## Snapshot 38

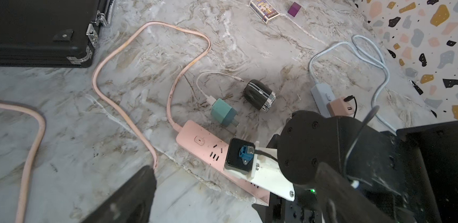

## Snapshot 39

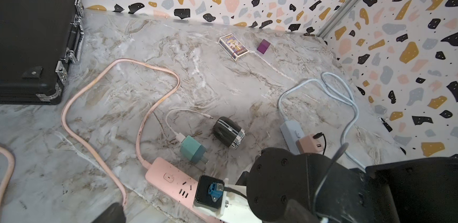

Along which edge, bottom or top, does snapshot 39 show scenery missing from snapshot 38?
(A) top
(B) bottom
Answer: A
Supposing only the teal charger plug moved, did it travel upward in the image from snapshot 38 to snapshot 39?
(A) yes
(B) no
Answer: B
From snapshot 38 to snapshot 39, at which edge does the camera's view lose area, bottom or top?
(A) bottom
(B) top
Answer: A
